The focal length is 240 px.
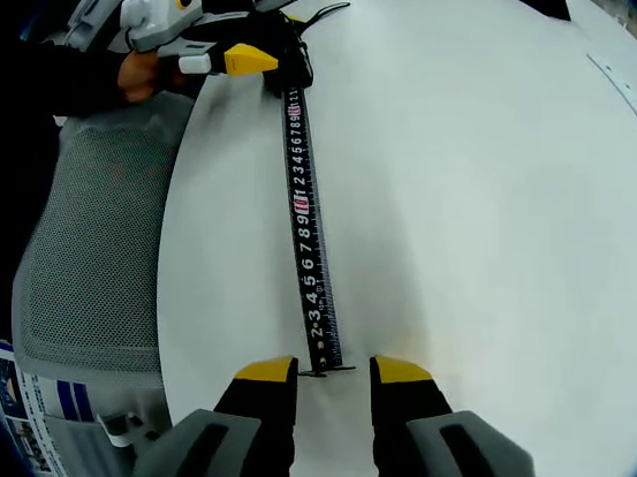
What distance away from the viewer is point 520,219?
109mm

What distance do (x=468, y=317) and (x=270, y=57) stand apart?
242 mm

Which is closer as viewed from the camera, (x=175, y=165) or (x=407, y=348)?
(x=407, y=348)

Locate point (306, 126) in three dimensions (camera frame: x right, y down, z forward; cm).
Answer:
(-1.0, -9.2, 18.6)

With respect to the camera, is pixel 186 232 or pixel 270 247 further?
pixel 186 232

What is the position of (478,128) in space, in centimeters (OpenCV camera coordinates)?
(11.3, -7.9, 13.3)

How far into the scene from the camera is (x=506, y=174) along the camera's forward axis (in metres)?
0.119

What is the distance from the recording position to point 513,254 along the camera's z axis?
10.7cm

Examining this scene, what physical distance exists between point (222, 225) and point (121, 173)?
0.204 metres

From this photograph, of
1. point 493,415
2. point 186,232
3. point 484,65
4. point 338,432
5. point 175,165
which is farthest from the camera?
point 175,165

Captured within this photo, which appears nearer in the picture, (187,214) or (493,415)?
(493,415)

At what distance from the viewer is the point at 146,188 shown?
272mm

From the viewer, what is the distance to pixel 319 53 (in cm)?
23.1

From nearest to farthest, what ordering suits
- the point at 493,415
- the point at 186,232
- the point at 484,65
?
the point at 493,415, the point at 484,65, the point at 186,232

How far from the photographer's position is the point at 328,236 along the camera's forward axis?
15.9 centimetres

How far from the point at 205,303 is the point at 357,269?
0.136 metres

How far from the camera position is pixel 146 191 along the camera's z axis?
0.892 ft

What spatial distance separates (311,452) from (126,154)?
39.9 centimetres

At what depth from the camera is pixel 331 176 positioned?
0.171 m

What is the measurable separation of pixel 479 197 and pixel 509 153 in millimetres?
45

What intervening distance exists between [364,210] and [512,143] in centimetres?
11.9

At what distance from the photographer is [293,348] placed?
0.148 m

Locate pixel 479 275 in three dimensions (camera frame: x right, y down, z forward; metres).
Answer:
(0.090, 0.020, 0.114)
